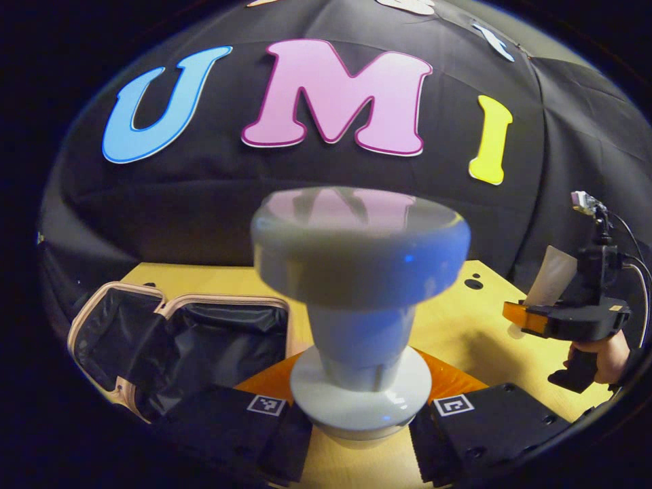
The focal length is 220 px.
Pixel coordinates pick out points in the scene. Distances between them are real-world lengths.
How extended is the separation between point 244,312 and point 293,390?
29.2 centimetres

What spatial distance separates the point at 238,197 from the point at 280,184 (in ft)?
0.303

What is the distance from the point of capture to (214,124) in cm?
31.8

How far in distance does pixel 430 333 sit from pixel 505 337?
0.588ft

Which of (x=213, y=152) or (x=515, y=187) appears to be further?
(x=515, y=187)

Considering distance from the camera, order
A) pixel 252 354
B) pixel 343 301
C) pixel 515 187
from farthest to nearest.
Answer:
1. pixel 515 187
2. pixel 252 354
3. pixel 343 301

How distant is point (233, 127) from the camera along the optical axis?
331 millimetres

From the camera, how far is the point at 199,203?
398 millimetres

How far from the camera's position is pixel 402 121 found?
371mm

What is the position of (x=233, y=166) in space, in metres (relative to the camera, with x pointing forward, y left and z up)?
(0.374, 0.185, 0.171)

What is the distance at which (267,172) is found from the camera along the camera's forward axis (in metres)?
0.393

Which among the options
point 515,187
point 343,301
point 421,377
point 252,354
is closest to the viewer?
point 343,301

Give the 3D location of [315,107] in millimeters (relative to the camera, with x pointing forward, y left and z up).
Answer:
(338, 33, 293)

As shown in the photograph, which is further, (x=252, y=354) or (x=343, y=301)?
(x=252, y=354)

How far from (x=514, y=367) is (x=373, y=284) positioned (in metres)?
0.440

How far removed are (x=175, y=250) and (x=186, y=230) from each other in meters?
0.085

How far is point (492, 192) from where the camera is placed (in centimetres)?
47.5

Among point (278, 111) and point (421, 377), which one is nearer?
point (421, 377)

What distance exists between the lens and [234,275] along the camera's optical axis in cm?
48.7

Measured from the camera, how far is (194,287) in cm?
43.7

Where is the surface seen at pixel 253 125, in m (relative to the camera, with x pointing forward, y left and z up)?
(0.338, 0.146, 0.249)

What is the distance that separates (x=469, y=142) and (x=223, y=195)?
1.949ft

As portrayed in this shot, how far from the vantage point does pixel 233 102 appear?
11.94 inches
